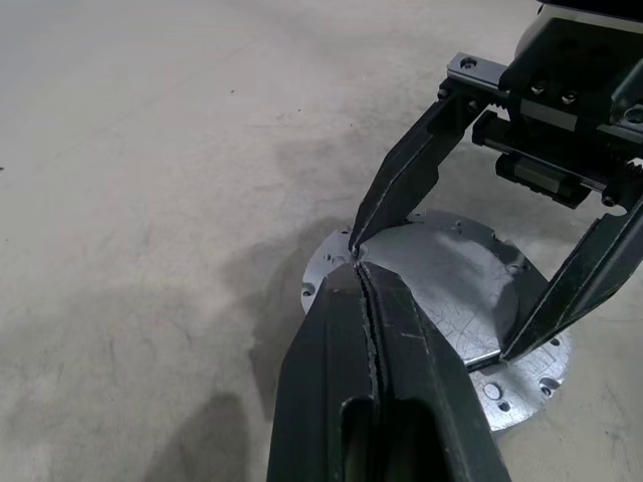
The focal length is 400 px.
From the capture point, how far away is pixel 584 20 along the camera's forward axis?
13.0cm

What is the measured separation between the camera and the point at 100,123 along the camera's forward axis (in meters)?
0.293

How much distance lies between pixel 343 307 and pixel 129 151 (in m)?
0.245

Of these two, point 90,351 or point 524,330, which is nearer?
point 524,330

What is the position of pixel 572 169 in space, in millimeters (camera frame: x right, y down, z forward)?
(89, -26, 138)

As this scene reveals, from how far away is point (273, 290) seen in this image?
0.186m

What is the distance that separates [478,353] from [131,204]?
20.0 centimetres

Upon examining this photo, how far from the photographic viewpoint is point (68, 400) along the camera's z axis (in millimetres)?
151

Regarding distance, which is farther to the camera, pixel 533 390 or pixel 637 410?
pixel 637 410

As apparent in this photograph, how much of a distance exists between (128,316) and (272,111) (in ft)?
0.613

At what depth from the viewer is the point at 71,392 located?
15.3cm

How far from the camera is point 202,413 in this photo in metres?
0.148

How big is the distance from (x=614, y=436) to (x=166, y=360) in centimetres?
17.4

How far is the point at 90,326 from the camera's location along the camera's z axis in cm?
17.3

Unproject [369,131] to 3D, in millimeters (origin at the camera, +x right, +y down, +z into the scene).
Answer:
(34, -79, 280)

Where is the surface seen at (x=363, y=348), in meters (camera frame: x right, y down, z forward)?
(0.007, 0.018, 0.065)

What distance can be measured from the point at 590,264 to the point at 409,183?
0.068m

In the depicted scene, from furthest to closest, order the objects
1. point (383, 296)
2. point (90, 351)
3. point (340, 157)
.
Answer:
1. point (340, 157)
2. point (90, 351)
3. point (383, 296)

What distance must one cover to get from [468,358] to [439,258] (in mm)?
40

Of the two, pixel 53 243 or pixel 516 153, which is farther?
pixel 53 243

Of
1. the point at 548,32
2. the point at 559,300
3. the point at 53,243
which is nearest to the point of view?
the point at 559,300

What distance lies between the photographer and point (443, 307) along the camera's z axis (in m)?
0.131

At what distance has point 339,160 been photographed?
257mm
